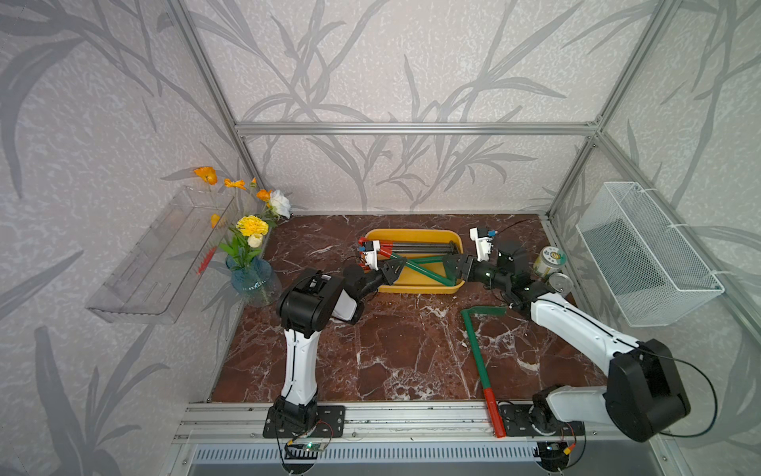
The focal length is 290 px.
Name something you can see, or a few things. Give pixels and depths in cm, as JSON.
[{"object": "artificial flower bouquet", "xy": [253, 224], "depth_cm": 77.2}, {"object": "blue glass flower vase", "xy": [255, 282], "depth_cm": 88.4}, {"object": "white wire mesh basket", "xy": [664, 286], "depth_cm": 60.7}, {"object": "aluminium frame profile", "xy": [243, 129], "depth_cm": 95.0}]
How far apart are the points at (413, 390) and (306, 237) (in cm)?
69.0
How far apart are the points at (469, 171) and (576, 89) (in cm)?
40.9
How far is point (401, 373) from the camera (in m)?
0.83
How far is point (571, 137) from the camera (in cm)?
101.5
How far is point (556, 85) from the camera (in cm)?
88.7
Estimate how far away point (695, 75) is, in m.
0.67
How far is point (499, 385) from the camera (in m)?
0.81
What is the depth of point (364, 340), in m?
0.89
